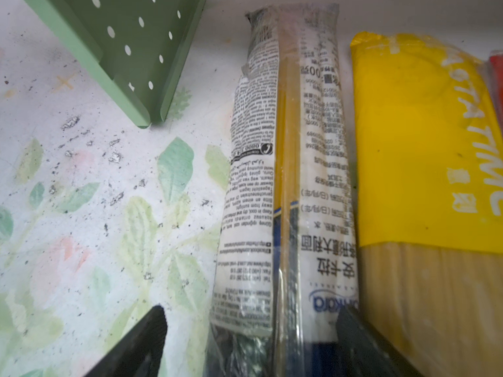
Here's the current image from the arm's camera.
Question: Would moving the gripper 0.5 inches in its pointing direction leave it still before the yellow pack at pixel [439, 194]? Format: JSON
Answer: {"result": true}

Question: Need to align with the yellow pack: what's my horizontal and vertical correction in inches? Round it. Format: JSON Count right and up as positive.
Answer: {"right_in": 4, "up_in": 2}

